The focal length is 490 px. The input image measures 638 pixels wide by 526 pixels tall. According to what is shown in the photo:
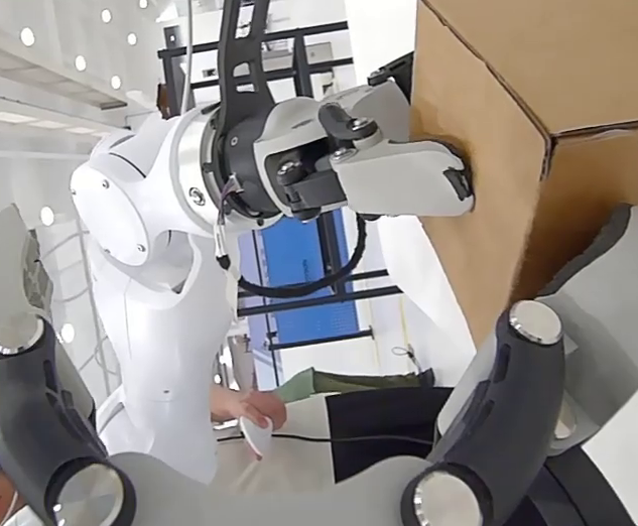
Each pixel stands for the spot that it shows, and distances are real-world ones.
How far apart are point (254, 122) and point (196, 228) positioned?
0.245ft

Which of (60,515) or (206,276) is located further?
(206,276)

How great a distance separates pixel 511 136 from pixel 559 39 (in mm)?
30

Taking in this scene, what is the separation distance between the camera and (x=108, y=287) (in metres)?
0.325

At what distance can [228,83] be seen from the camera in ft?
0.761

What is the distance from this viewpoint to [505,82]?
102mm

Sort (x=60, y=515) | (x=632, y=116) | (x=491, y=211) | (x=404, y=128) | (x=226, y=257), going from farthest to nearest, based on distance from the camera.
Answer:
(x=226, y=257), (x=404, y=128), (x=491, y=211), (x=632, y=116), (x=60, y=515)

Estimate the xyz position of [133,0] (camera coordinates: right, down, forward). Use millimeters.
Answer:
(-2171, -2977, 4988)

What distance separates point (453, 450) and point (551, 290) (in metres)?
0.037

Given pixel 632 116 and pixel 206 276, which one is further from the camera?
pixel 206 276

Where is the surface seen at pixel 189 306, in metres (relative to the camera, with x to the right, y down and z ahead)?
(-0.087, 0.027, 0.322)

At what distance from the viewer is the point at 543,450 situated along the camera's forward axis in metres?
0.071

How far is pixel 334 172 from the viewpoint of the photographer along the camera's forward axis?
0.180 metres

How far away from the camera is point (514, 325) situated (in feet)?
0.266

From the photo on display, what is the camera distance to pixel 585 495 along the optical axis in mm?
86

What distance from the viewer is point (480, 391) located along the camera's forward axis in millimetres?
78

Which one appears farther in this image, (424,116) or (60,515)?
(424,116)

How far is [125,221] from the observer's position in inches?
11.13

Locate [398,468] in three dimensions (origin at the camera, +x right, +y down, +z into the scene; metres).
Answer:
(0.010, 0.027, 0.070)

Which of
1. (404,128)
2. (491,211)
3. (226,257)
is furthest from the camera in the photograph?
(226,257)

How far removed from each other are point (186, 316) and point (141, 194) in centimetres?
9.3

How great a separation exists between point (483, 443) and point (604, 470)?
0.235 meters

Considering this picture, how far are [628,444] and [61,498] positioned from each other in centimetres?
24.5
